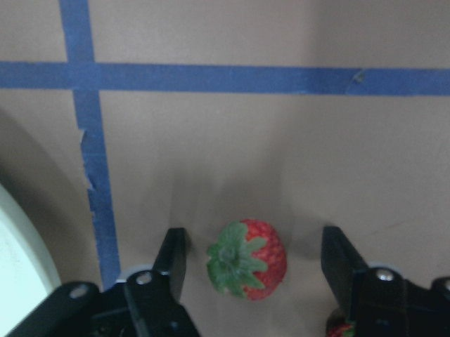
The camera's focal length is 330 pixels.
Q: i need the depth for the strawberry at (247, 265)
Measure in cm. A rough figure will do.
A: It's 12 cm away.
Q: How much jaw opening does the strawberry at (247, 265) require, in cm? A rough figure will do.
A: That'd be about 3 cm.
